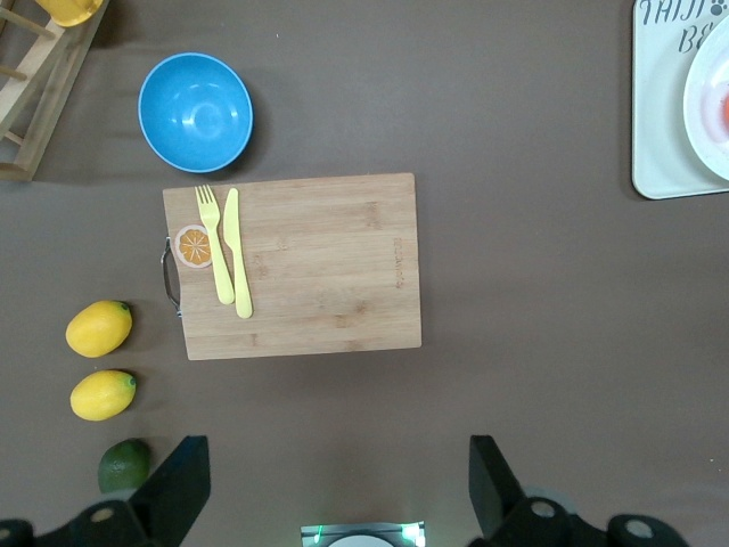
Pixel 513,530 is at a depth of 97 millimetres.
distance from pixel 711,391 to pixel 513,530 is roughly 729 millimetres
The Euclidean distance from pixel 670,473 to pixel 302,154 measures 721 millimetres.
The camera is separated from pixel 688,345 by 628 millimetres.
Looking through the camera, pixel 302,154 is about 573 millimetres away.
